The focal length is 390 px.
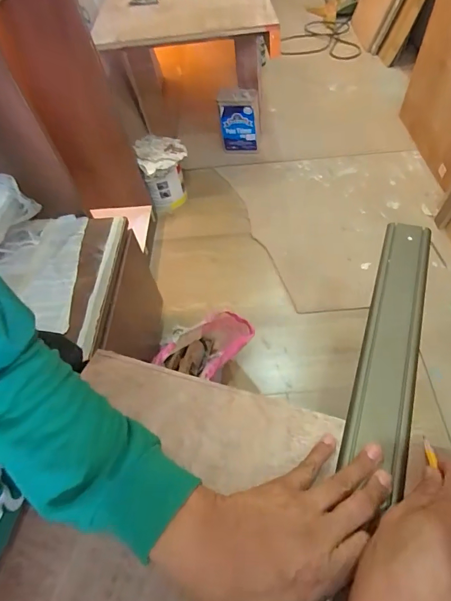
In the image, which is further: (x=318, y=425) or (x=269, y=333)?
(x=269, y=333)

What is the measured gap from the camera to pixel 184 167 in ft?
5.237

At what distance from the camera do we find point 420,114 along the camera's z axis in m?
1.446

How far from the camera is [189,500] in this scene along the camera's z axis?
0.316m

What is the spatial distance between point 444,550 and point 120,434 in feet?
0.818

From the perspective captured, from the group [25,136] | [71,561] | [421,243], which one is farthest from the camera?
[25,136]

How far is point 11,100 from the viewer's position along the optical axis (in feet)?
2.296

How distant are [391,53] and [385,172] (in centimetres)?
94.7

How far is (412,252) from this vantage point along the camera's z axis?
0.508 metres

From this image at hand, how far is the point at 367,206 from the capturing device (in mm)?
1322

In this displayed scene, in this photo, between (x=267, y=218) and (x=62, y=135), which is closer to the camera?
(x=62, y=135)

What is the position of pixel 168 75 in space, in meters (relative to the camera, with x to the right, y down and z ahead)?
(-0.313, -1.295, 2.146)

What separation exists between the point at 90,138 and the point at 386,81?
144.0cm

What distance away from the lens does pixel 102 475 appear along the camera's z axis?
0.314 metres

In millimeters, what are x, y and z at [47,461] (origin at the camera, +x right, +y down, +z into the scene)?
(-128, 116, 322)

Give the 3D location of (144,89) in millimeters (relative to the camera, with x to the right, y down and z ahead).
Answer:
(-303, -832, 1483)

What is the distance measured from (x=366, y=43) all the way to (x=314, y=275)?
179.6 centimetres

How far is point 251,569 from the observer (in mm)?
290

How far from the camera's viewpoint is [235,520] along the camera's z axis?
30.6cm

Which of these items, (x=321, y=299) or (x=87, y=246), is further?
(x=321, y=299)

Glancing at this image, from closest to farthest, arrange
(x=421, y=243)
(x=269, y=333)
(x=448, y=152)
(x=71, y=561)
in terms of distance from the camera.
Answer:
(x=71, y=561), (x=421, y=243), (x=269, y=333), (x=448, y=152)

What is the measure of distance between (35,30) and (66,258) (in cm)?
61.7

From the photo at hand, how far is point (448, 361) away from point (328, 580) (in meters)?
0.863
